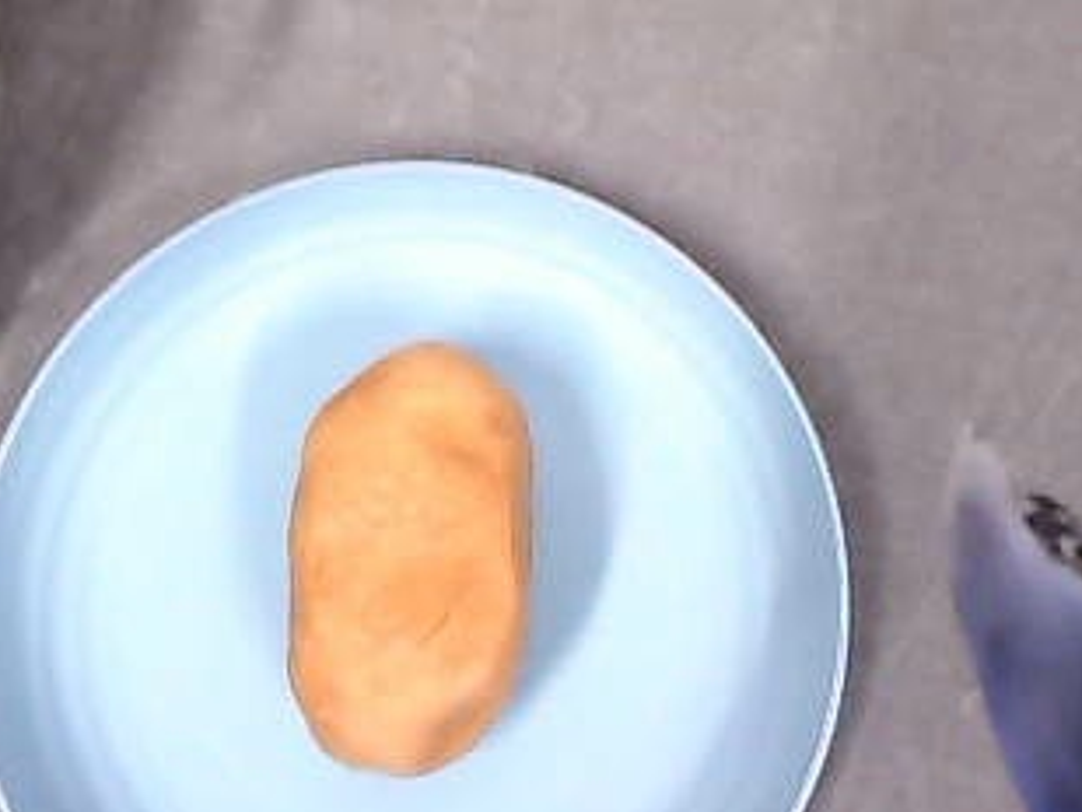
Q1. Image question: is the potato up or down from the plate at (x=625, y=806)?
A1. up

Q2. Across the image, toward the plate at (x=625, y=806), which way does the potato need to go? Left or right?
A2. right

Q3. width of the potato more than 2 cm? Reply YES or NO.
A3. YES

